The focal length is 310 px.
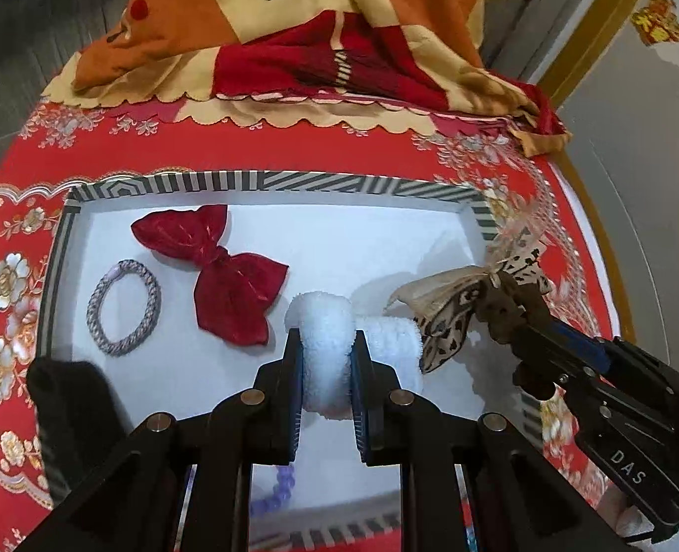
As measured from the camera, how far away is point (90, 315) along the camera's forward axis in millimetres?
152

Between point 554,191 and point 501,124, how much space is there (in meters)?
0.120

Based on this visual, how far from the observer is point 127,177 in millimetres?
162

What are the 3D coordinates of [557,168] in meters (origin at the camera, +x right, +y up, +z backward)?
(0.341, 0.163, -0.365)

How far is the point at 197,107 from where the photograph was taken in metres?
0.243

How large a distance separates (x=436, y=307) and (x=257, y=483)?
0.483 feet

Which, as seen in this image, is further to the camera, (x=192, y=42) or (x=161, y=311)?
(x=192, y=42)

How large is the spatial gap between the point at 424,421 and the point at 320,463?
0.127 meters

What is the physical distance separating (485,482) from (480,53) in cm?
75.6

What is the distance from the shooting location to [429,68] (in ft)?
1.014

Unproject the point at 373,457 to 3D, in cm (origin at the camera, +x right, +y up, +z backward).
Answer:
(0.9, -4.5, -6.6)

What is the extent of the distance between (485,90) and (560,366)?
1.218 ft

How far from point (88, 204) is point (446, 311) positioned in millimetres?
257

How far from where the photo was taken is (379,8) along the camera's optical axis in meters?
0.253

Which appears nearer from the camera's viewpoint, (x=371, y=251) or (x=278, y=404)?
(x=278, y=404)

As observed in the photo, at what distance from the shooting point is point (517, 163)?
0.340m

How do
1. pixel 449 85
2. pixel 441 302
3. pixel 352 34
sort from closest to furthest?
pixel 441 302 → pixel 352 34 → pixel 449 85

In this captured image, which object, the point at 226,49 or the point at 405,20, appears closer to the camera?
the point at 226,49

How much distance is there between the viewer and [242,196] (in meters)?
0.206

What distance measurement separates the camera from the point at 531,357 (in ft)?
0.427

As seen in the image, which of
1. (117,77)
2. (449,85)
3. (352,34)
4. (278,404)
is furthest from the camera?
(449,85)

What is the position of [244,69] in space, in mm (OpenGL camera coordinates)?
(-94, 209, -247)

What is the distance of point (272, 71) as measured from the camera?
259mm
